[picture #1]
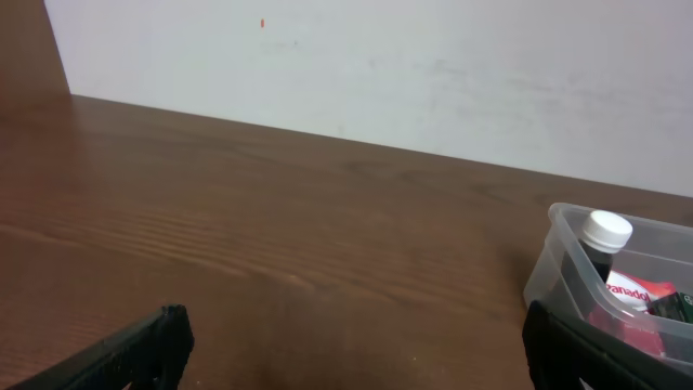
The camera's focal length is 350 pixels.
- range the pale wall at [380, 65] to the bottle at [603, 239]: 39.7 centimeters.
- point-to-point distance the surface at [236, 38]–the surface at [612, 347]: 60.4 centimeters.
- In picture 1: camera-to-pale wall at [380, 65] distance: 54.8 centimeters.
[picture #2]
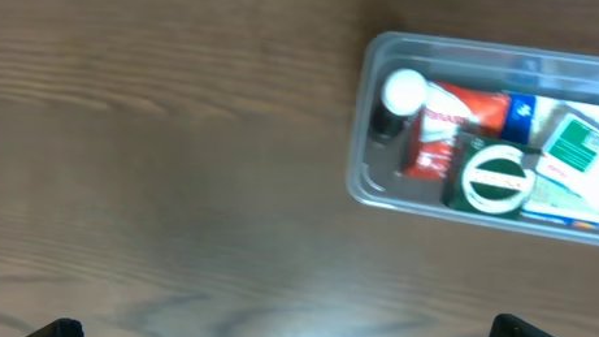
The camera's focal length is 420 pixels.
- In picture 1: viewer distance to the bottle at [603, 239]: 26.1 centimeters.
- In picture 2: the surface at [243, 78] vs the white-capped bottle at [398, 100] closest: The white-capped bottle at [398, 100].
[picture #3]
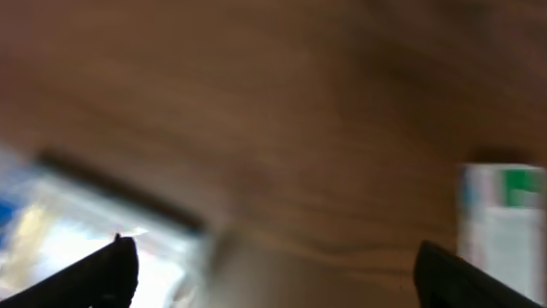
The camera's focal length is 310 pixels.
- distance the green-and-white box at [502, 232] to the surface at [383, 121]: 13.7 centimeters.
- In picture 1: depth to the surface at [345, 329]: 28.7 centimeters.
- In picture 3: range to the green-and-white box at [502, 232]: 26.5 centimeters.
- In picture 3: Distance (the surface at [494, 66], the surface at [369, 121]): 13.3 centimeters.
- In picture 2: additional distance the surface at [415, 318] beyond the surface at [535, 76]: 5.7 centimeters.
